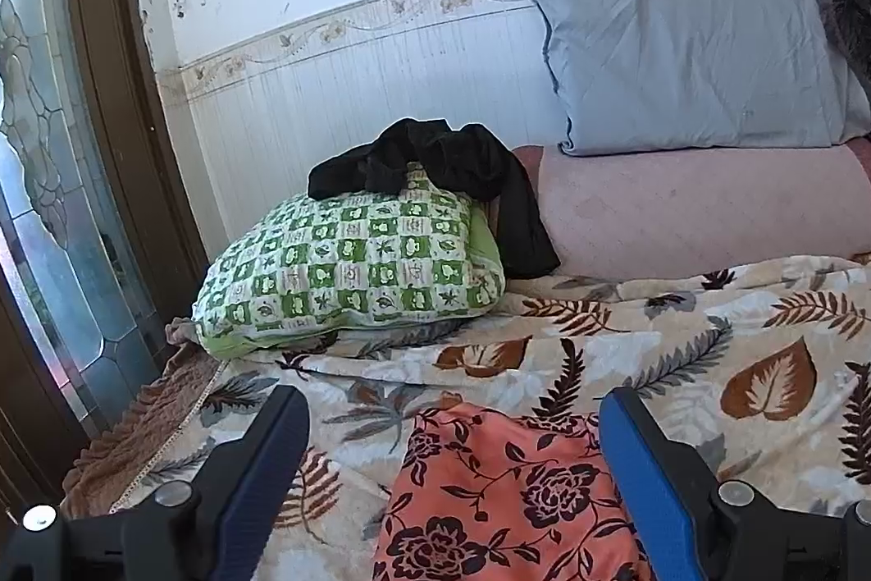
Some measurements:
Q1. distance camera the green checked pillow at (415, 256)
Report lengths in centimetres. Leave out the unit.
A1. 75.0

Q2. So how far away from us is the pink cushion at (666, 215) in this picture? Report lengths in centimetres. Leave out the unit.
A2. 77.8

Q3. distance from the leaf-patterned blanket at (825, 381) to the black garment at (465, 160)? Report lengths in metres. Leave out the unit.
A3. 0.668

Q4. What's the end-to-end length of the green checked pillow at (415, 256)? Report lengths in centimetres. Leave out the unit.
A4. 50.9

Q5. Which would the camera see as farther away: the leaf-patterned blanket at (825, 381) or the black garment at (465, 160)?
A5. black garment

